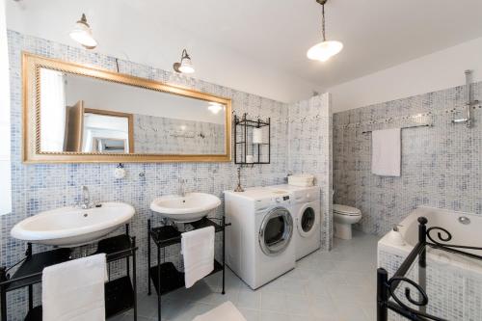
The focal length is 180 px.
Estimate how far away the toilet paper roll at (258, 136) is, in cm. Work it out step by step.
Edges: (257, 128), (257, 143)
Real span ≈ 21.3 cm
Span in pixels = 143 - 128 = 15 px
Depth = focal length * real span / span in pixels = 180 * 21.3 / 15 = 255.6 cm
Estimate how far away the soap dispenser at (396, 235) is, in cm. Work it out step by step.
Edges: (397, 224), (398, 246)
Real span ≈ 15.7 cm
Span in pixels = sqrt((398 - 397)^2 + (246 - 224)^2) = 22 px
Depth = focal length * real span / span in pixels = 180 * 15.7 / 22 = 128.5 cm
